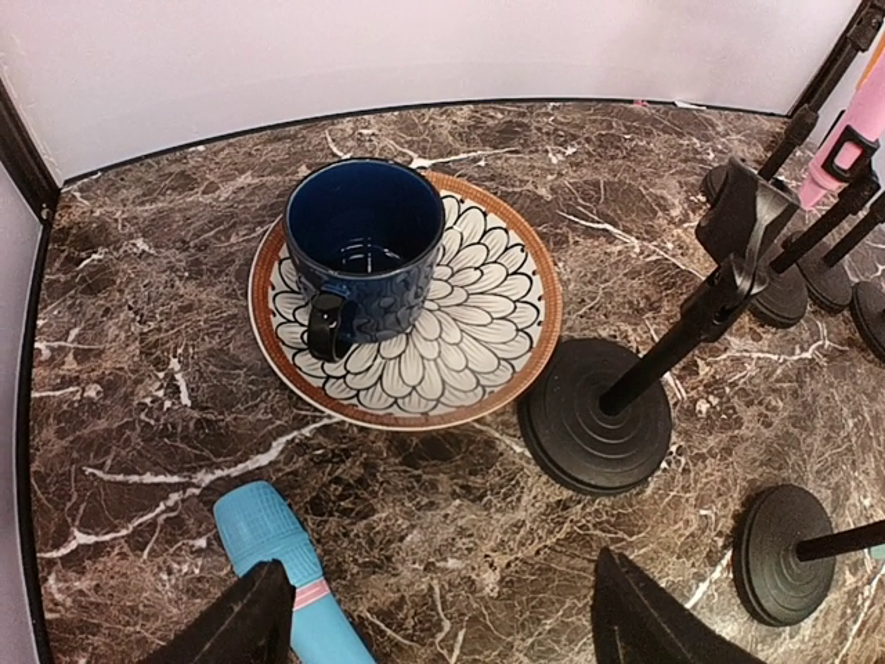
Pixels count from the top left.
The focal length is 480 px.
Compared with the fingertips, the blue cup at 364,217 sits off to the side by 2 inches left.
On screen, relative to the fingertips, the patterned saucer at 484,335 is higher.
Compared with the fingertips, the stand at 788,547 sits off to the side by 10 inches right.
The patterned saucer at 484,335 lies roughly 9 inches from the fingertips.
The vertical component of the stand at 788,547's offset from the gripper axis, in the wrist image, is 6 inches down.
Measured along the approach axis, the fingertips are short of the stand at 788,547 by 4 inches.
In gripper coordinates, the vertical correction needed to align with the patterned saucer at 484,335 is 2 inches down.
